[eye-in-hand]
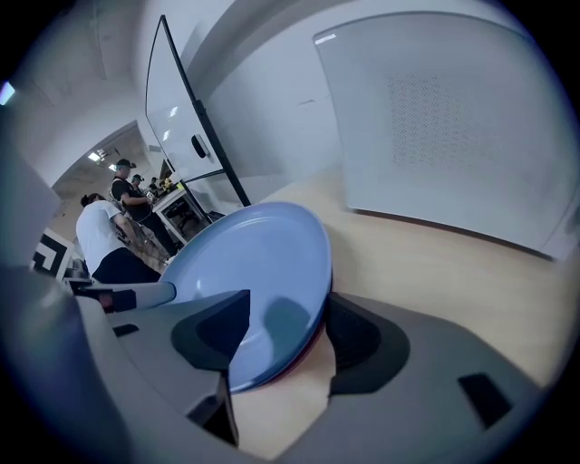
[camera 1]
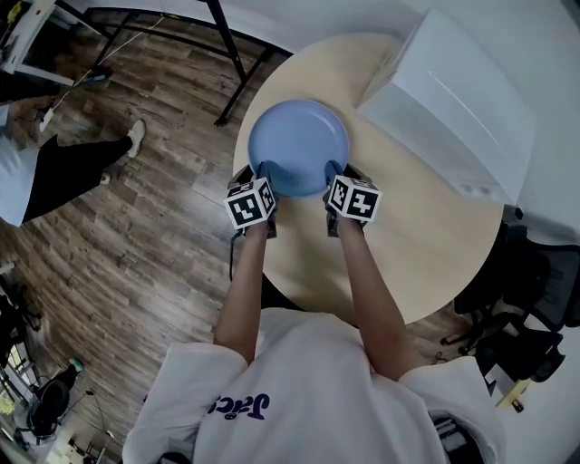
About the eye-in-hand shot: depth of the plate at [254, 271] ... 14 centimeters
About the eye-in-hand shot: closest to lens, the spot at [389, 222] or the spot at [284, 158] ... the spot at [389, 222]
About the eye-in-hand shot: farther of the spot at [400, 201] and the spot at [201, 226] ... the spot at [201, 226]
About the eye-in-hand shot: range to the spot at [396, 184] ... 14 centimeters
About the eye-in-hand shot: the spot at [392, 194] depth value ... 15 centimeters
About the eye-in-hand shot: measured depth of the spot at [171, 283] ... 15 centimeters
